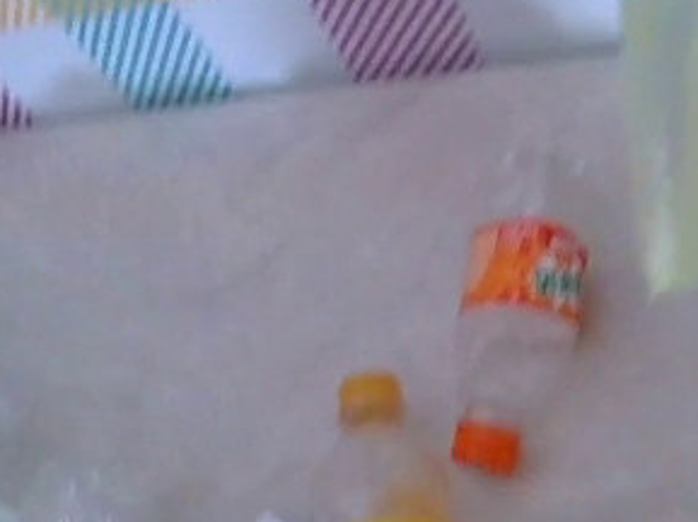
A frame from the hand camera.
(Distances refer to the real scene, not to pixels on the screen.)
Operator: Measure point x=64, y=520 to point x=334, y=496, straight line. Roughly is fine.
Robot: 192 millimeters or so.
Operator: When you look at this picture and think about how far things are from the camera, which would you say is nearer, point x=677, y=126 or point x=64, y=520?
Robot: Looks like point x=677, y=126.
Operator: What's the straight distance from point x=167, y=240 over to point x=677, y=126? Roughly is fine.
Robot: About 447 millimeters, straight-line.
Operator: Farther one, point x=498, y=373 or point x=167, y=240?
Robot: Point x=167, y=240, it's more distant.
